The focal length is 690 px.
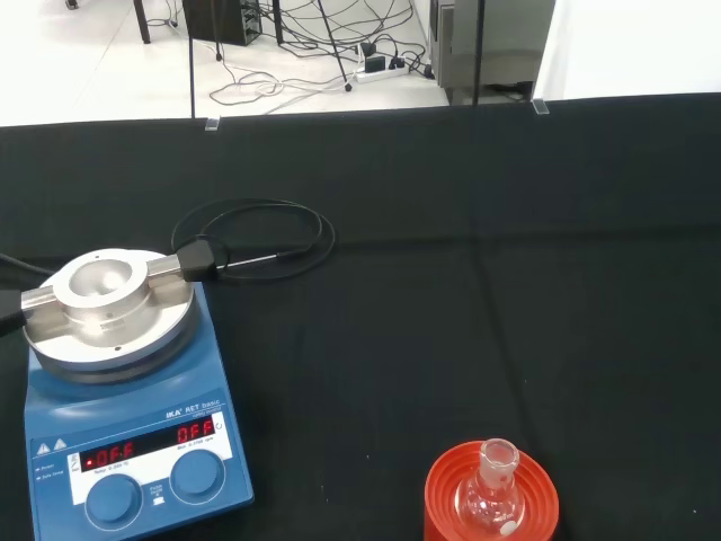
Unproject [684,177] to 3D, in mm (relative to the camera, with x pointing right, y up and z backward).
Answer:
(413, 121, -894)

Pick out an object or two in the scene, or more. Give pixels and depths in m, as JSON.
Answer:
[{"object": "flask", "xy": [493, 495], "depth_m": 0.483}]

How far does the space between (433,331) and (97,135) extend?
0.613 metres

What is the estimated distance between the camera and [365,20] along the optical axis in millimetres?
3039

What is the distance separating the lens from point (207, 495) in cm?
52.1

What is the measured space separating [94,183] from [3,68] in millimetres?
2177

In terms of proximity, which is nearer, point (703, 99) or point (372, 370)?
point (372, 370)

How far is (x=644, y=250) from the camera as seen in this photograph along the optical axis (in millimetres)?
783

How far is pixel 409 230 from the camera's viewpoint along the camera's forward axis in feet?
2.693

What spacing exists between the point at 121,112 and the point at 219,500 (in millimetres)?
2150

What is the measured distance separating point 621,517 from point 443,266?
12.71 inches

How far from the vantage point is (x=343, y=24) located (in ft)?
9.873

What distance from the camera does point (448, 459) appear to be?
522 mm

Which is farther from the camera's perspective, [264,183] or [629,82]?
[629,82]

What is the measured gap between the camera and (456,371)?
65.1 centimetres

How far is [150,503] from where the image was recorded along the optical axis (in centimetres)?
51.7

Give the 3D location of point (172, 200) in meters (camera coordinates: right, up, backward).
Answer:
(-0.242, 0.091, -0.877)

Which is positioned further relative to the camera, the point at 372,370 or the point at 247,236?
the point at 247,236
